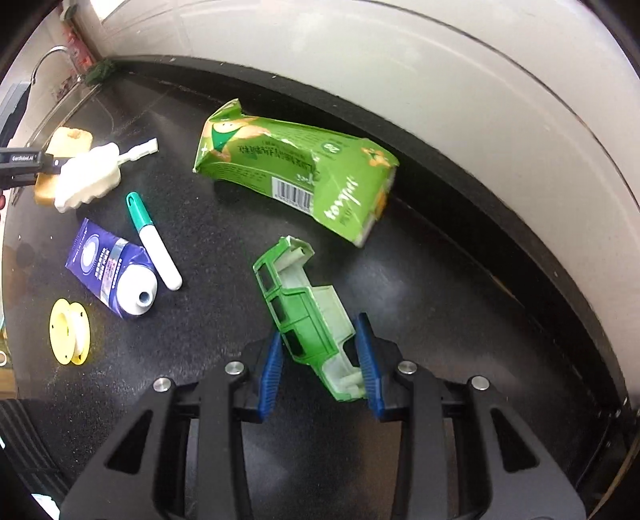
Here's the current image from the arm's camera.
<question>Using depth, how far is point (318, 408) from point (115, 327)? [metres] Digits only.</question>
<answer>0.169</answer>
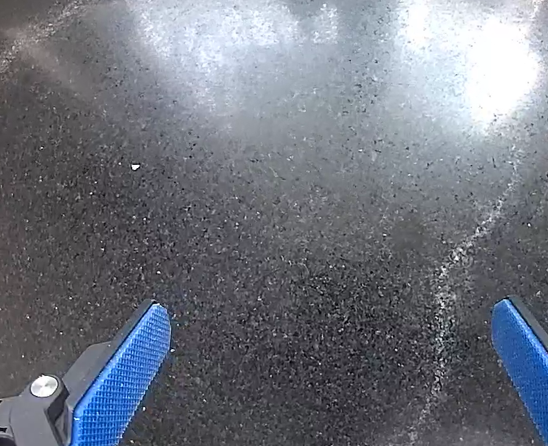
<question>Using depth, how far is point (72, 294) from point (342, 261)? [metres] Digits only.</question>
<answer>0.146</answer>
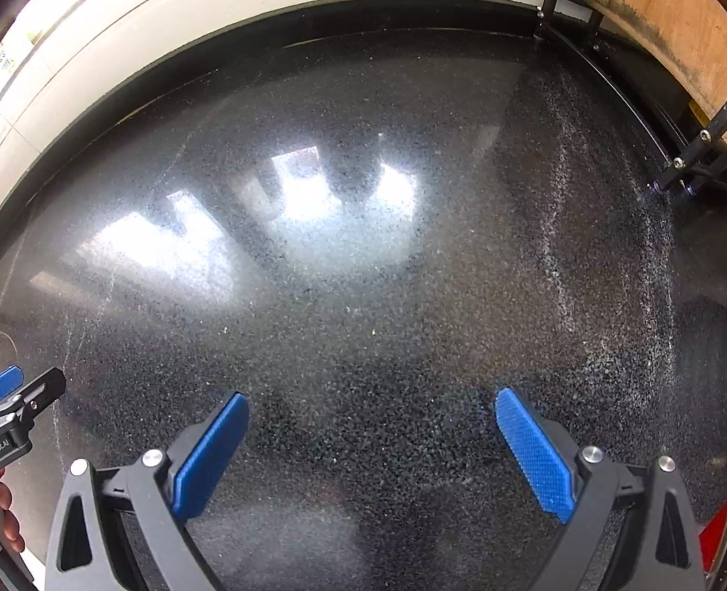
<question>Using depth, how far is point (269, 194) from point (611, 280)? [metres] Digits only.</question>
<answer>0.215</answer>
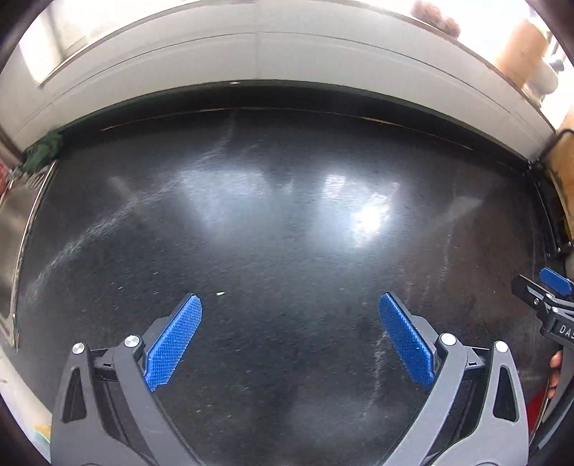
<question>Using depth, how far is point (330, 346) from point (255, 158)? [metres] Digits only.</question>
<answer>0.240</answer>
